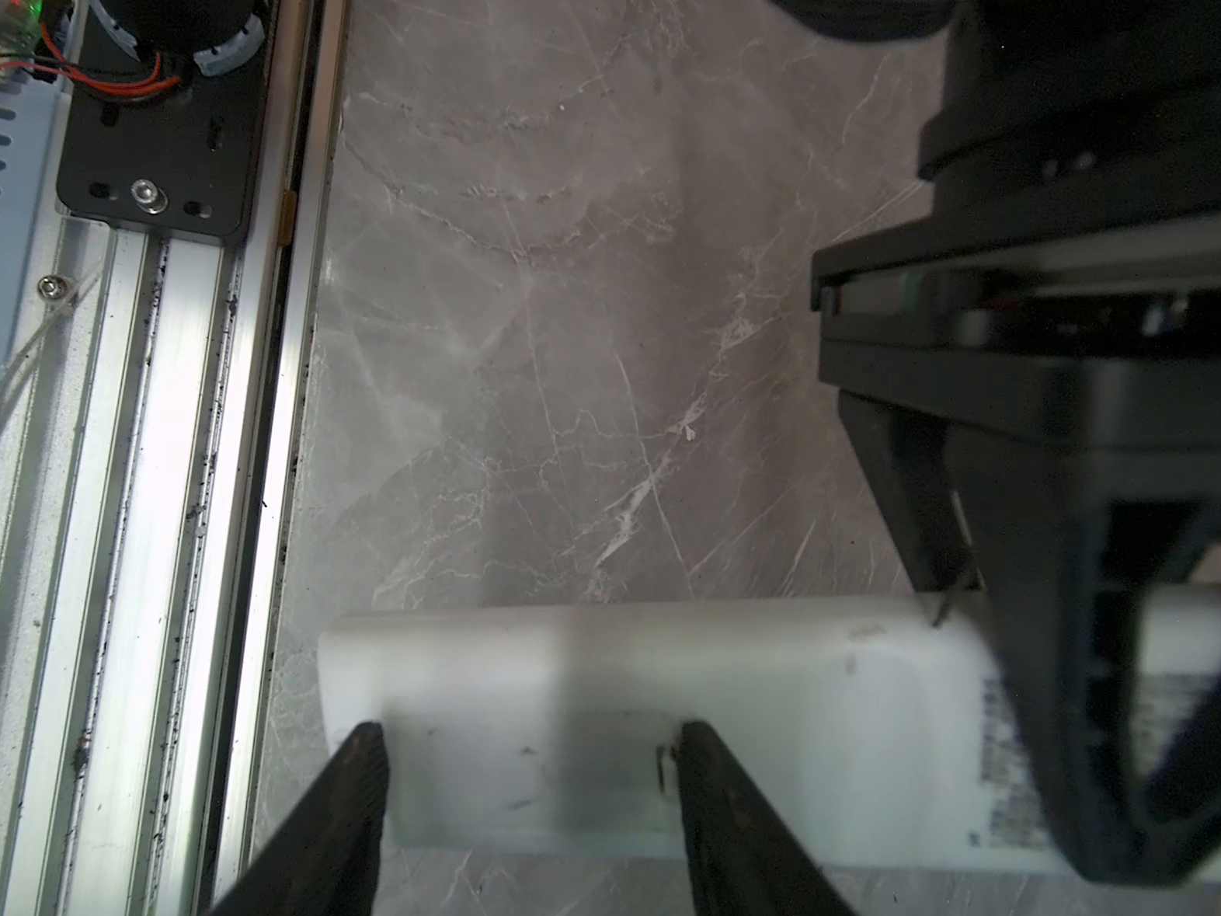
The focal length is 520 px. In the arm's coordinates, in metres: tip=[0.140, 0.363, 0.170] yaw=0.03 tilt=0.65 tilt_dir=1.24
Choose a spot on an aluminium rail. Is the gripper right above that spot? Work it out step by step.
Aluminium rail: at (175, 484)
Spot straight below the gripper: (528, 741)
Gap right in the picture: about -0.115 m
Gap up in the picture: about 0.054 m
Picture right, in the arm's axes = (cos(yaw), sin(yaw)) = (cos(0.03), sin(0.03)) = (1.000, 0.030)
Picture up, in the arm's axes = (-sin(yaw), cos(yaw)) = (-0.030, 1.000)
Move = gap right * picture right + gap up * picture up = -0.115 * (1.000, 0.030) + 0.054 * (-0.030, 1.000) = (-0.117, 0.051) m
Goal = tip + move = (0.140, 0.363) + (-0.117, 0.051) = (0.023, 0.414) m
Length of the move = sqrt((-0.117)^2 + 0.051^2) = 0.128 m
Lined up (within 0.02 m)? 0.128 >= 0.02, so no
